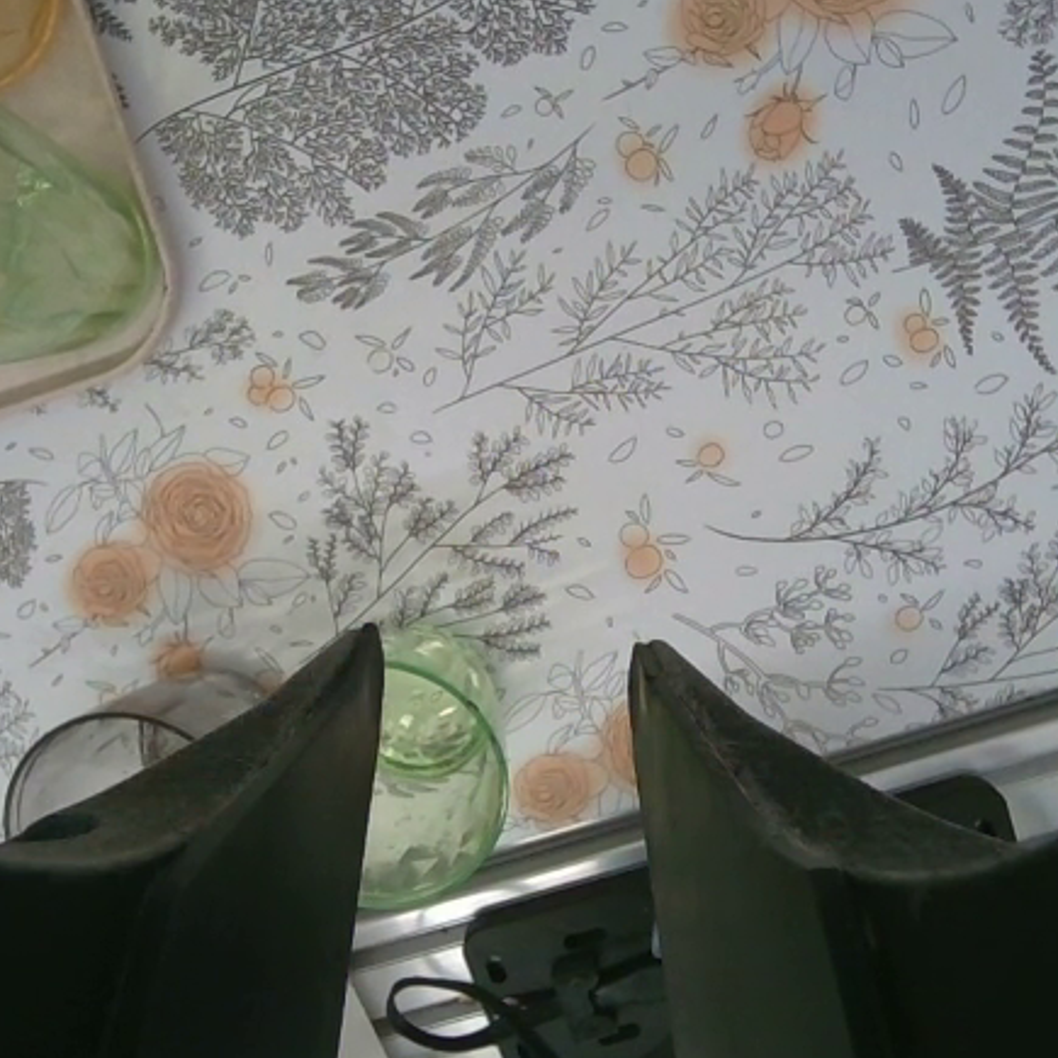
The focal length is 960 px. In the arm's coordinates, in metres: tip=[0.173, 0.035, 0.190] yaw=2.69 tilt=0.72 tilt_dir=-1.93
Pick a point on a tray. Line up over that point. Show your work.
Tray: at (64, 100)
Where the gripper would land: (553, 514)
Gap right in the image ~ -0.162 m
Gap up in the image ~ 0.136 m
Image right, in the arm's axes = (cos(yaw), sin(yaw)) = (cos(2.69), sin(2.69)) = (-0.900, 0.436)
Image up, in the arm's axes = (-sin(yaw), cos(yaw)) = (-0.436, -0.900)
Move = gap right * image right + gap up * image up = -0.162 * (-0.900, 0.436) + 0.136 * (-0.436, -0.900) = (0.087, -0.193) m
New position = tip + move = (0.173, 0.035) + (0.087, -0.193) = (0.260, -0.158) m
Distance to move = sqrt(0.087**2 + (-0.193)**2) = 0.212 m
Already lined up (within 0.02 m)? 0.212 >= 0.02, so no
